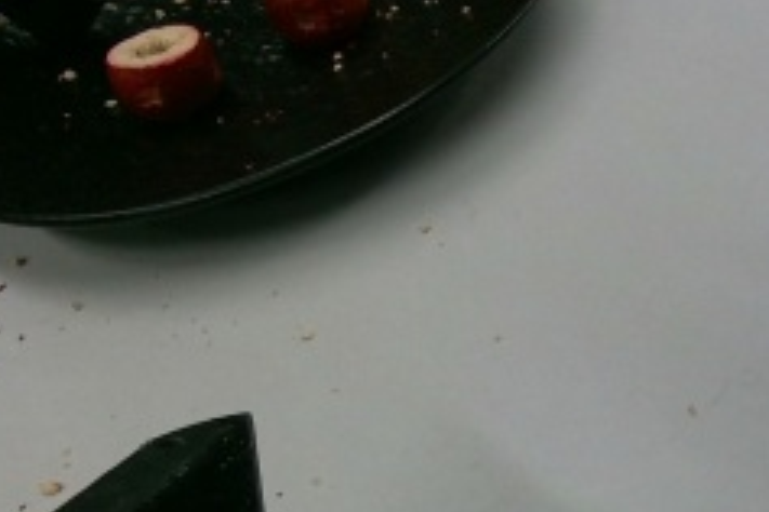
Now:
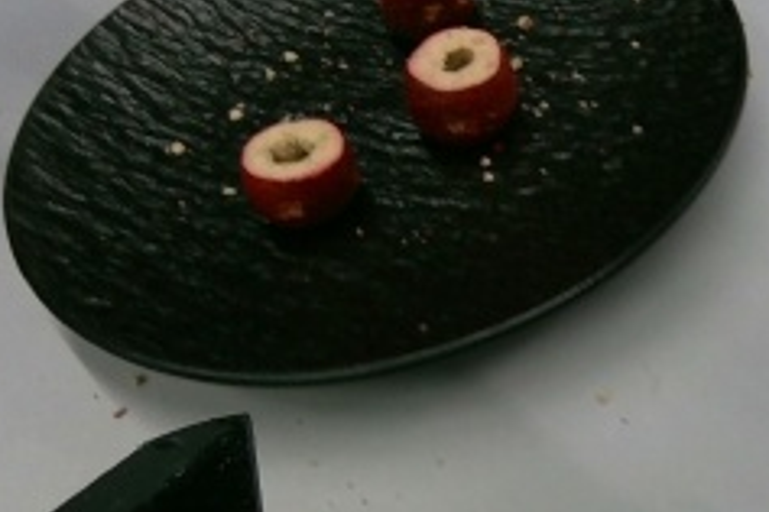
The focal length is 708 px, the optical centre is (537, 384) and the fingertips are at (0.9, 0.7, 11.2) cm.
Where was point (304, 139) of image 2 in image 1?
[166, 39]
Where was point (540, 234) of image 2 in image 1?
[371, 97]
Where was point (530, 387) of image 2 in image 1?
[362, 228]
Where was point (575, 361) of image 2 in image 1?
[406, 204]
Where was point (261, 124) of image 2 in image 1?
[129, 33]
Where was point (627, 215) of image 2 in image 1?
[449, 58]
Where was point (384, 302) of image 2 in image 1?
[227, 162]
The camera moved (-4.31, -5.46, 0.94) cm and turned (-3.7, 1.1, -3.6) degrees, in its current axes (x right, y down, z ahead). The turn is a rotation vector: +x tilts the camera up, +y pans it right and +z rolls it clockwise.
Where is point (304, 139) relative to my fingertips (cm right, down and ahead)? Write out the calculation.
Match in image 1: (166, 39)
Lens distortion: small
Without the rotation = (166, 39) rotated by (3.7, -1.1, 3.6) degrees = (160, -48)
Shift in y = -48 − 139 = -187 px
Pixels from centre = -48 − 384 = -432 px
Depth = (focal length × move down − pixels from centre × move ahead) / shift = (708 × (-5.46) − (-432) × 0.94) / (-187) = (-3865.68 − (-406.08)) / (-187) = -3459.6 / (-187) = 18.5 cm
Right of the camera = (x − centre x) × depth / focal length = (304 − 537) × 18.5 / 708 = -6.1 cm
Down from the camera = (y − centre y) × depth / focal length = (139 − 384) × 18.5 / 708 = -6.4 cm
Offset = (right, down, depth) − fingertips = (-6.1, -6.4, 18.5) − (0.9, 0.7, 11.2) = (-7.0, -7.1, 7.3) cm
Between the fingers? no
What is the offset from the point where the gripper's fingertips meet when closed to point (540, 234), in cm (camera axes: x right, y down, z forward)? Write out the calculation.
Match in image 1: (371, 97)
Lens distortion: small
Without the rotation = (371, 97) rotated by (3.7, -1.1, 3.6) degrees = (372, 30)
Shift in y = 30 − 234 = -204 px
Pixels from centre = 30 − 384 = -354 px
Depth = (focal length × move down − pixels from centre × move ahead) / shift = (708 × (-5.46) − (-354) × 0.94) / (-204) = (-3865.68 − (-332.76)) / (-204) = -3532.92 / (-204) = 17.3 cm
Right of the camera = (x − centre x) × depth / focal length = (540 − 537) × 17.3 / 708 = 0.1 cm
Down from the camera = (y − centre y) × depth / focal length = (234 − 384) × 17.3 / 708 = -3.7 cm
Offset = (right, down, depth) − fingertips = (0.1, -3.7, 17.3) − (0.9, 0.7, 11.2) = (-0.8, -4.4, 6.1) cm
Between the fingers? no
